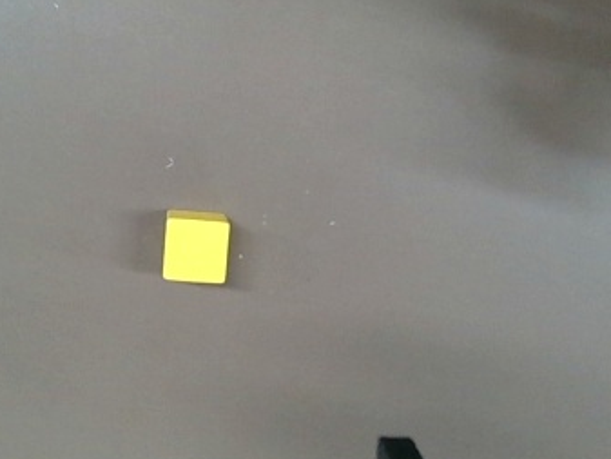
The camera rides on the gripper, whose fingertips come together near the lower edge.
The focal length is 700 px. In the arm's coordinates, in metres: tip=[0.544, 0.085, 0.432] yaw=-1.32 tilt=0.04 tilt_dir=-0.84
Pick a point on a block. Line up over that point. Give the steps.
Block: at (194, 249)
Spot straight below the gripper: (188, 227)
Gap right in the picture: about 0.005 m
Gap up in the picture: about -0.018 m
Picture right, in the arm's axes = (cos(yaw), sin(yaw)) = (cos(-1.32), sin(-1.32)) = (0.248, -0.969)
Picture up, in the arm's axes = (-sin(yaw), cos(yaw)) = (0.969, 0.248)
Move = gap right * picture right + gap up * picture up = 0.005 * (0.248, -0.969) + (-0.018) * (0.969, 0.248) = (-0.016, -0.009) m
Target = tip + move = (0.544, 0.085) + (-0.016, -0.009) = (0.528, 0.076) m
Distance to move = sqrt((-0.016)^2 + (-0.009)^2) = 0.018 m
Lined up already (within 0.02 m)? 0.018 < 0.02, so yes
